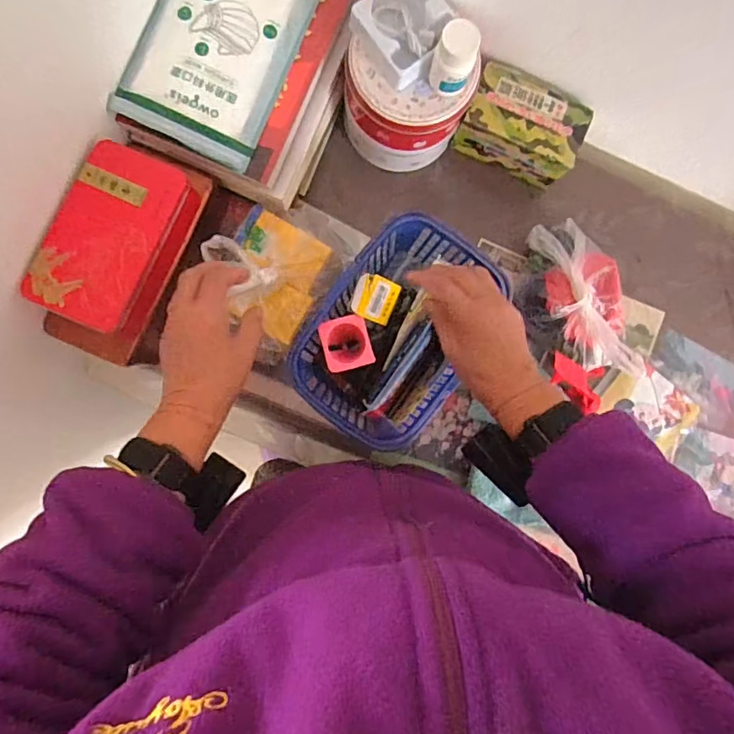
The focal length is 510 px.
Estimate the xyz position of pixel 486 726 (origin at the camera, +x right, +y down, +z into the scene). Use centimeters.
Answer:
(3.9, 11.6, 16.5)

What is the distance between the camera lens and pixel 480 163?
0.618 meters

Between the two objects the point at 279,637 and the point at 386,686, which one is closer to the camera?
the point at 386,686

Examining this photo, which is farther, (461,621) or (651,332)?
(651,332)

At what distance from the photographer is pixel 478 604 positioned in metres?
0.203

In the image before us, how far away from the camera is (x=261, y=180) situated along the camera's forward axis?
0.509m

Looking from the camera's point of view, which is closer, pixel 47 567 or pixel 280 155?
pixel 47 567

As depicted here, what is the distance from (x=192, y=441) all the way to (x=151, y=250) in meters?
0.207

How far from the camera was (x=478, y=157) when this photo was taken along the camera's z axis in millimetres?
613

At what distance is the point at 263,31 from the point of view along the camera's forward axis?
496 mm

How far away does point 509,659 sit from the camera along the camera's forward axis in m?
0.181

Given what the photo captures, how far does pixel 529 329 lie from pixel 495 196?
175mm

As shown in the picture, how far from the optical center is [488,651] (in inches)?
7.17

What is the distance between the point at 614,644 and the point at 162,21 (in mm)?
598

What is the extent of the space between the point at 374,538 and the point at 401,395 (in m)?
0.282

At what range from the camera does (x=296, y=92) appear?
1.661ft

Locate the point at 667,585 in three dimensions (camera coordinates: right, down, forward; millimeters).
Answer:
(192, 139, 325)

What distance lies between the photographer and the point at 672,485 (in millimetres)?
355

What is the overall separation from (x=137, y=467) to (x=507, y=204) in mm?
521

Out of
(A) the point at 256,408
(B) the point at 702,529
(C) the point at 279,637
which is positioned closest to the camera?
(C) the point at 279,637

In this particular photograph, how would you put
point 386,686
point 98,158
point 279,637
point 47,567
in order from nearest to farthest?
point 386,686, point 279,637, point 47,567, point 98,158

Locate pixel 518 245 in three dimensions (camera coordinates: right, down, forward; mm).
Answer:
(195, -157, 658)

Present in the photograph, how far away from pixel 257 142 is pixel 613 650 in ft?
1.611
